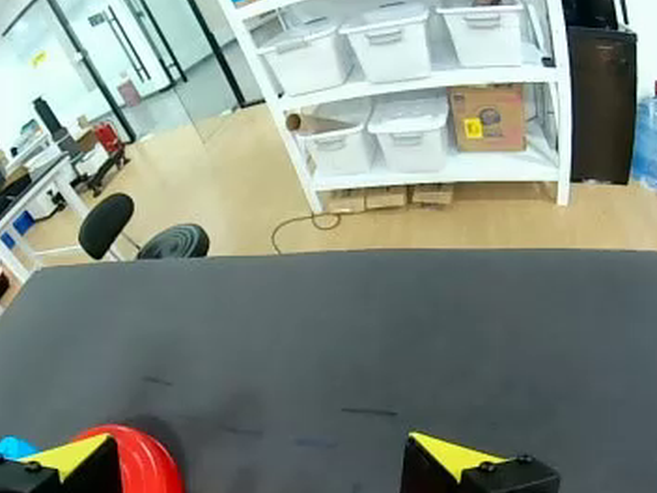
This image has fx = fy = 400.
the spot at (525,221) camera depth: 1407 mm.
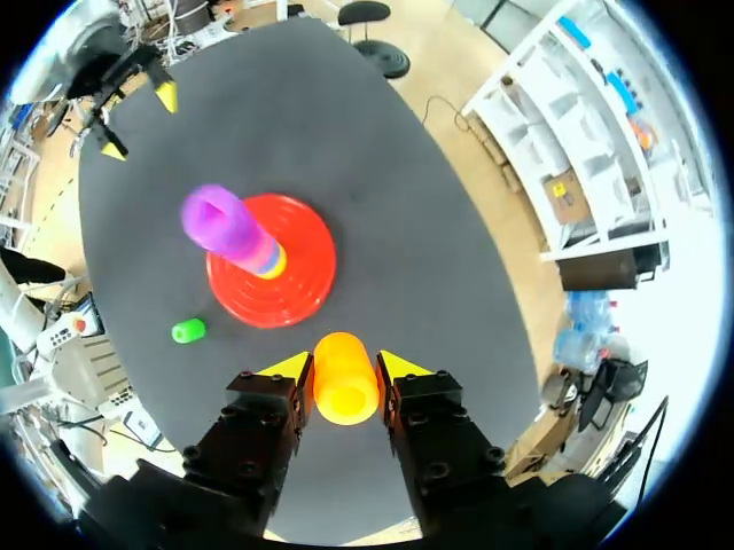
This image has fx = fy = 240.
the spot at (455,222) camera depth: 350 mm.
